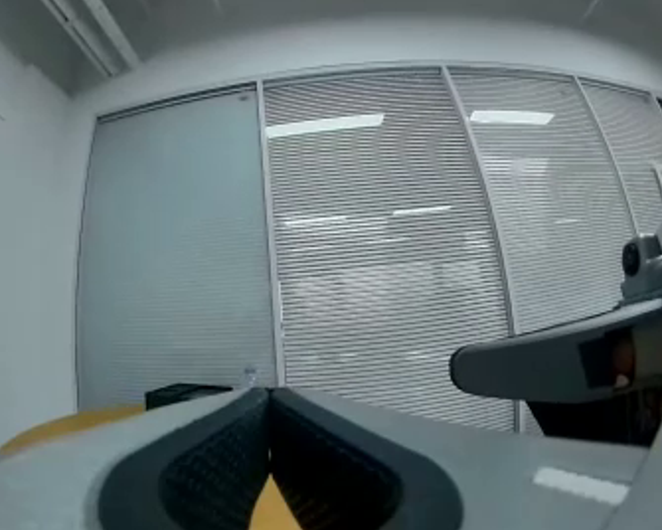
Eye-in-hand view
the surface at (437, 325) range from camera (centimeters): 136
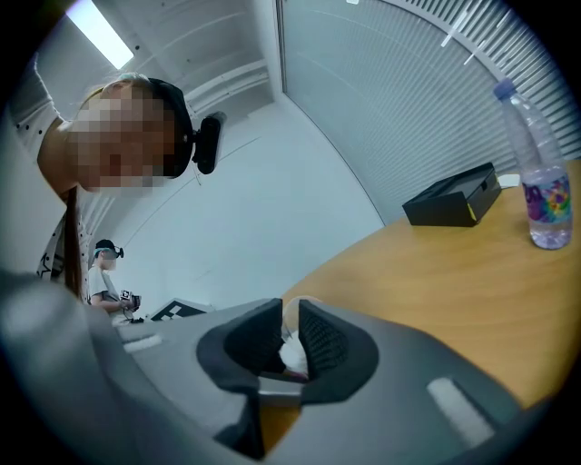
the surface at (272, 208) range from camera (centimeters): 133
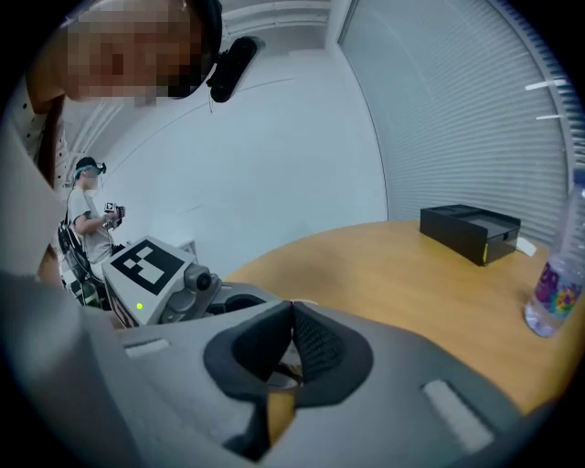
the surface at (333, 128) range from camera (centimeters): 105
